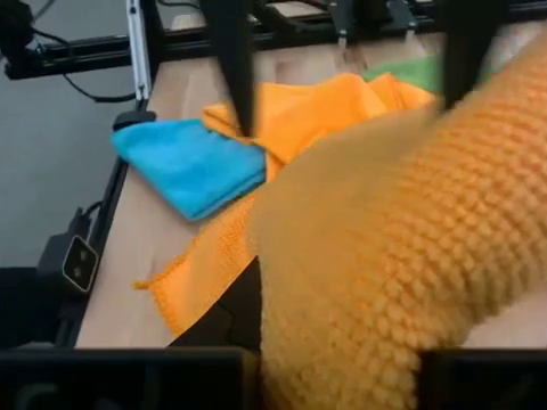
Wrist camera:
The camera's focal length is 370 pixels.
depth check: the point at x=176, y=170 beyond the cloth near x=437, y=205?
Yes
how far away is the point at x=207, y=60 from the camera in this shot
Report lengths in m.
0.631 m
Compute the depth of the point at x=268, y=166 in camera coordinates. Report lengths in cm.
39.9 cm
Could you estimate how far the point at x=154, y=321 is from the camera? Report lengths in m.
0.327 m
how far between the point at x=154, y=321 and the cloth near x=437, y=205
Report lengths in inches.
12.6 in
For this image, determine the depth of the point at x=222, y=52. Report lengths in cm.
9.7 cm
